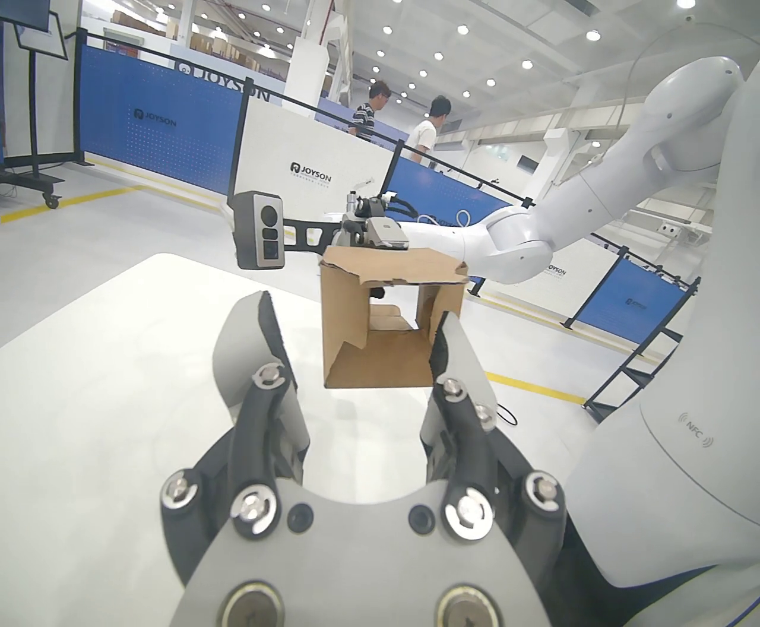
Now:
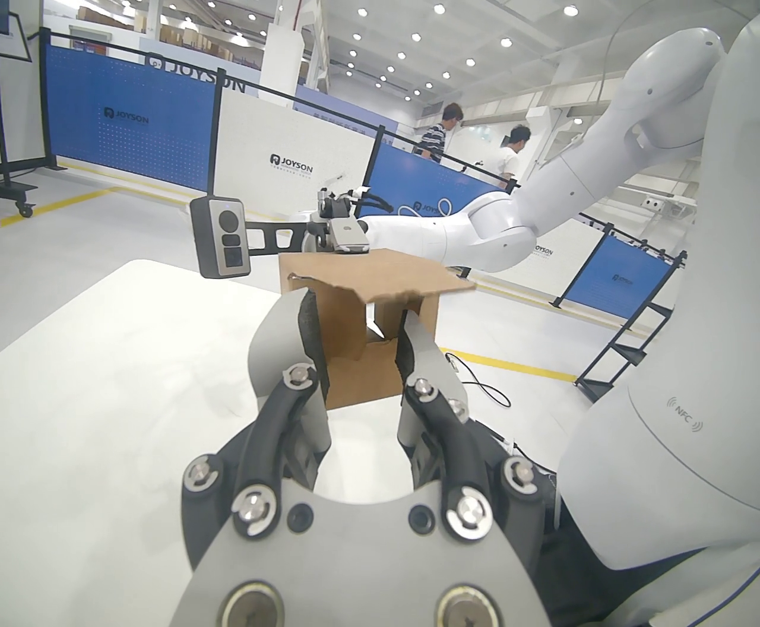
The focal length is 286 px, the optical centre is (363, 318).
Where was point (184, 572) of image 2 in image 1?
hidden
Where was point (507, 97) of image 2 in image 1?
[525, 118]
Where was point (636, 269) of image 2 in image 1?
[650, 294]
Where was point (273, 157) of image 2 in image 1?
[293, 165]
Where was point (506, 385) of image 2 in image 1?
[513, 403]
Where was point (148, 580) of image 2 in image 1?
[159, 559]
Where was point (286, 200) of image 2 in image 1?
[303, 208]
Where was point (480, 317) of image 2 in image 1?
[489, 333]
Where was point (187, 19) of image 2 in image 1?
[218, 28]
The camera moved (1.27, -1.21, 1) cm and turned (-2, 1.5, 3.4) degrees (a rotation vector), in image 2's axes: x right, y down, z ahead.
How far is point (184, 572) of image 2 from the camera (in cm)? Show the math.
Match in image 1: hidden, so can't triangulate
Estimated depth ~ 22.0 cm
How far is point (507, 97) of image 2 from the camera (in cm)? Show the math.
Match in image 1: (525, 118)
Lens distortion: too large to triangulate
Estimated depth ~ 484.2 cm
